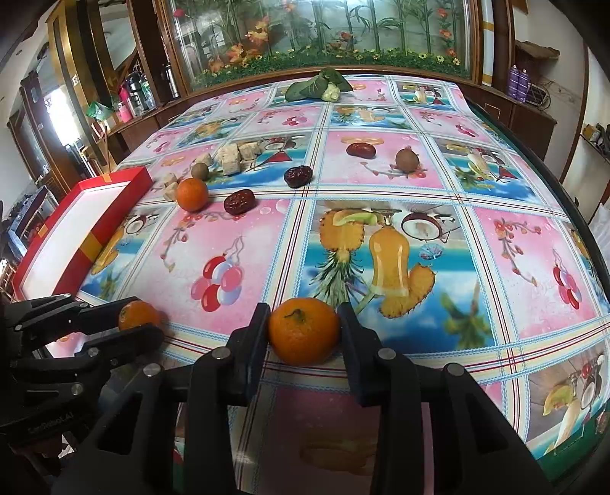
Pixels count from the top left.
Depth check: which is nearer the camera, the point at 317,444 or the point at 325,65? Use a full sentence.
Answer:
Comparing the point at 317,444 and the point at 325,65, the smaller distance from the camera belongs to the point at 317,444.
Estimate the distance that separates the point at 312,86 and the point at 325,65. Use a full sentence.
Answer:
The point at 325,65 lies at a distance from the point at 312,86 of about 89.3 cm.
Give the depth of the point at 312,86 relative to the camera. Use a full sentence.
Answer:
The point at 312,86 is at a depth of 39.1 cm.
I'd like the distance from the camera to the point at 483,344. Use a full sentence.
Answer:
The depth of the point at 483,344 is 9.6 cm.
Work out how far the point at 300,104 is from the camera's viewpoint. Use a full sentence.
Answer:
The scene depth at the point at 300,104 is 40.7 cm.
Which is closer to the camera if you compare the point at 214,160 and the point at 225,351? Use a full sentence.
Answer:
Of the point at 225,351 and the point at 214,160, the one nearer the lens is the point at 225,351.
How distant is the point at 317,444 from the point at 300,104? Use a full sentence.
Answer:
The segment joining the point at 300,104 and the point at 317,444 has a length of 50.4 cm.
